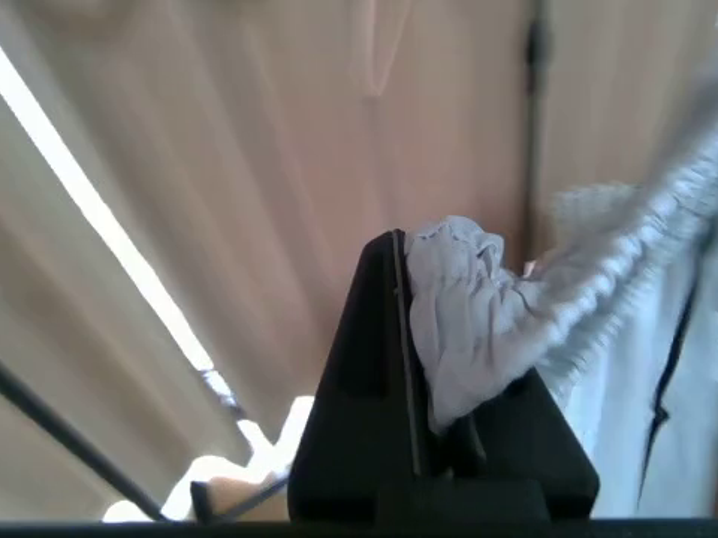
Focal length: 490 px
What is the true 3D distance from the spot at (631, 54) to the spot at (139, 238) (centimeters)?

Best guess: 101 centimeters.

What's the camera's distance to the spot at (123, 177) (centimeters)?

The camera is 64 centimeters from the spot at (123, 177).

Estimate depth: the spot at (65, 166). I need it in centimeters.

Maybe 60 centimeters.

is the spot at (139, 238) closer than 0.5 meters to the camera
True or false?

false

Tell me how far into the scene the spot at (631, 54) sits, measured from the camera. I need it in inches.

Estimated at 39 inches.

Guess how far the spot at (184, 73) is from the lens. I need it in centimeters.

Roughly 61 centimeters from the viewpoint.

